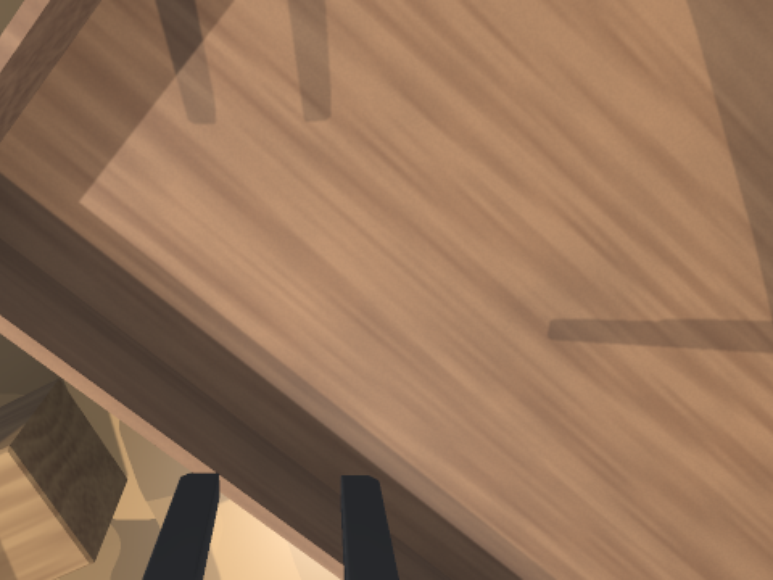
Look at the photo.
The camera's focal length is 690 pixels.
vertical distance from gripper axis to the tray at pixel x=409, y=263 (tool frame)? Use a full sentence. The up/down offset of the tray from the tool axis, in the end effector's frame, is 15 mm up.
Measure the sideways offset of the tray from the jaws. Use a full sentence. The lateral move that lines the hand up with the tray is 30 mm to the right.
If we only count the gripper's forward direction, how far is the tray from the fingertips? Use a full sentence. For the fingertips to be even with the tray, the arm must advance 75 mm.
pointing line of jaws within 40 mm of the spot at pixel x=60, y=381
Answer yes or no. no
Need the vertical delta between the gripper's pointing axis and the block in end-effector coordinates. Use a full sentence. Measured in the wrist cam image, the block's vertical distance from the end effector's aim line is 32 mm down.
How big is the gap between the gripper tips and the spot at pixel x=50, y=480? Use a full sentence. Measured at the fingertips, my distance to the spot at pixel x=50, y=480 is 80 mm.
